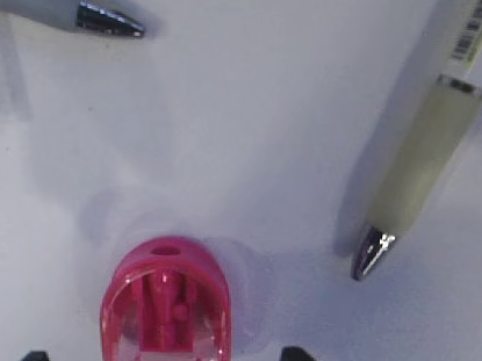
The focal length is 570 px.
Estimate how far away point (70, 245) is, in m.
0.17
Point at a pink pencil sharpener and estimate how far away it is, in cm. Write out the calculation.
Position in the image: (165, 309)
Edge pixels: (101, 309), (230, 309)
Apparent span = 230 − 101 = 129 px
Physical span ≈ 3.5 cm
Distance from the camera = focal length × physical span ÷ apparent span = 570 × 3.5 ÷ 129 = 15.5 cm
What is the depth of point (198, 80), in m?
0.15
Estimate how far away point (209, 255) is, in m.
0.16
